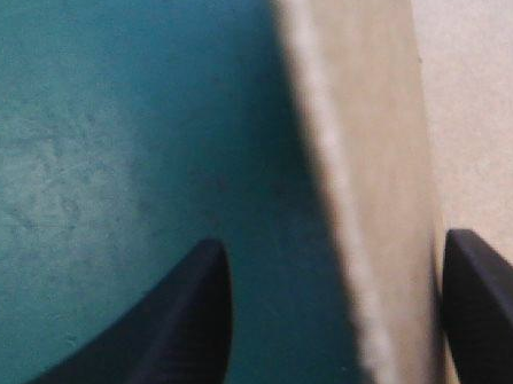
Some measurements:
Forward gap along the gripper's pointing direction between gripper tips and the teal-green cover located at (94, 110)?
approximately 0.069 metres
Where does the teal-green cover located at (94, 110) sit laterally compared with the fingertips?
left: 0.075 metres
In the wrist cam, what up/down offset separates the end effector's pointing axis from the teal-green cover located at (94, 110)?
up: 0.014 metres
